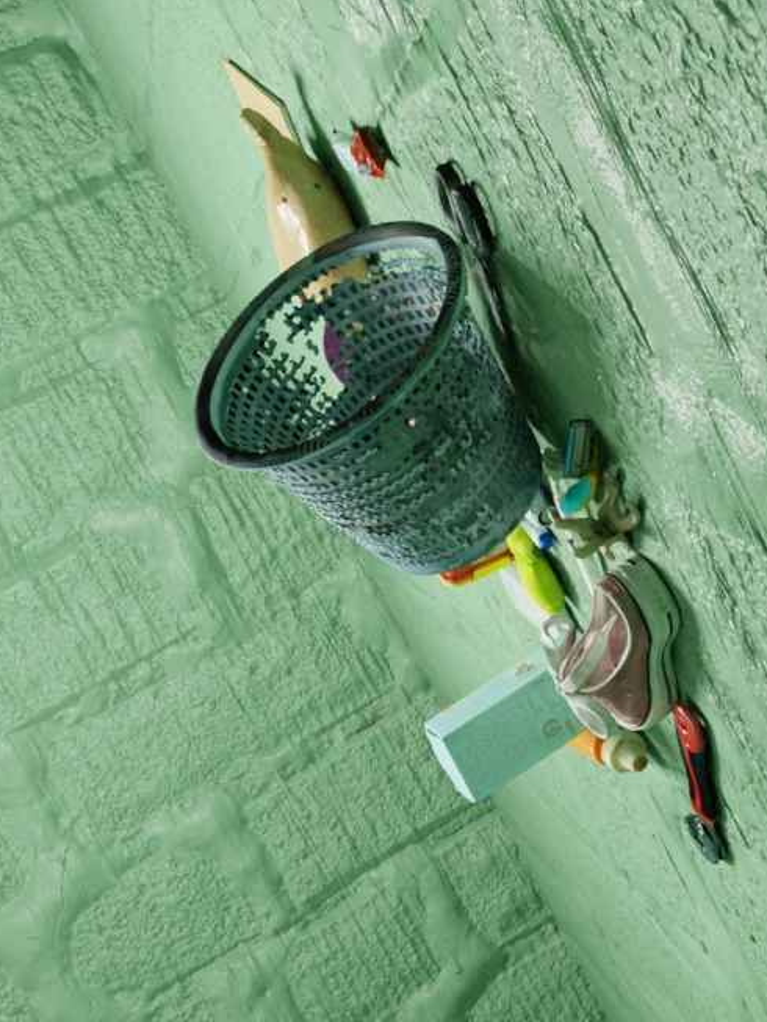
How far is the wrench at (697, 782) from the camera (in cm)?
119.2
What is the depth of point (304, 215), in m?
1.301
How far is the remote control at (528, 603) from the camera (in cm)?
141.8
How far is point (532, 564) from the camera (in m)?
1.295
